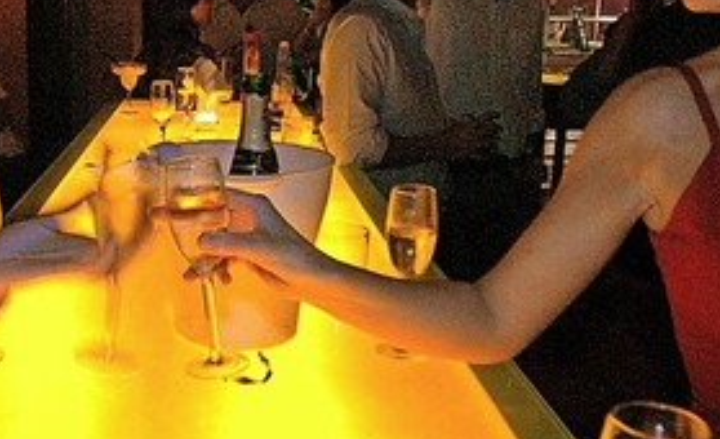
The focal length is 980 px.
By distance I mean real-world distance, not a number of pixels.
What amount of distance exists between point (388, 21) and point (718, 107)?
6.55 feet

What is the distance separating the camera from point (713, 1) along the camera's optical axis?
1.45 meters

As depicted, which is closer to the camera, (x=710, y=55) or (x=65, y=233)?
(x=65, y=233)

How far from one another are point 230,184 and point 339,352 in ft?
1.07

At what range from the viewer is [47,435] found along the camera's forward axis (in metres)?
1.15

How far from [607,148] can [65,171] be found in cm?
152

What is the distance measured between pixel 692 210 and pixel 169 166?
77 centimetres

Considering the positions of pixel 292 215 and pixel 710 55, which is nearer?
pixel 292 215

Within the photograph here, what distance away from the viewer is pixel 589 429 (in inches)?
147

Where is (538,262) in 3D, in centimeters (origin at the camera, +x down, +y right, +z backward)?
(6, 25, -151)

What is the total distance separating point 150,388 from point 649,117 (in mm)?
833

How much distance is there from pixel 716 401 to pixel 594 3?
6.89m

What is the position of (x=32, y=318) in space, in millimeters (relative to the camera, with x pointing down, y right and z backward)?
(158, -513, -1500)

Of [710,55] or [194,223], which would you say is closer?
[194,223]

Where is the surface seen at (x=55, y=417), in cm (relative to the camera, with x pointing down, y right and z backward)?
(24, -38, -120)

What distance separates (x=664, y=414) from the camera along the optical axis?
922mm

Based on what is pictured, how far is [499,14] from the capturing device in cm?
440

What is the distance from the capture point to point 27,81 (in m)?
6.41

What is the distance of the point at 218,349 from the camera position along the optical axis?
1383mm

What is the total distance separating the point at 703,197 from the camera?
1.51 metres

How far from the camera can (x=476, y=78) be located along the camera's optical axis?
13.7 ft
